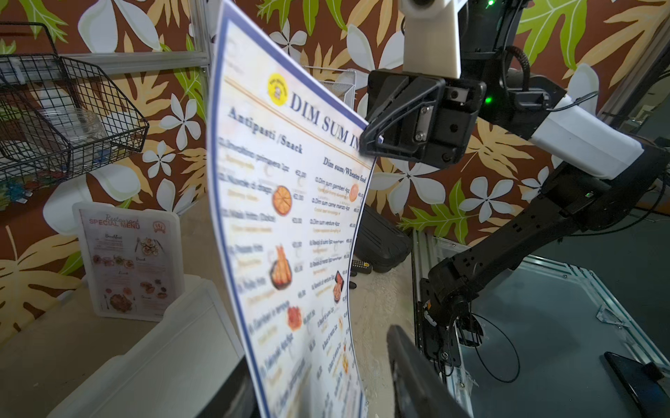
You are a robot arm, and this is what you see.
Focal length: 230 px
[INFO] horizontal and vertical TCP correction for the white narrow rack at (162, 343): 0.19 meters left, 0.16 meters down
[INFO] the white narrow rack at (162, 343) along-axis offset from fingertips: 0.11 meters
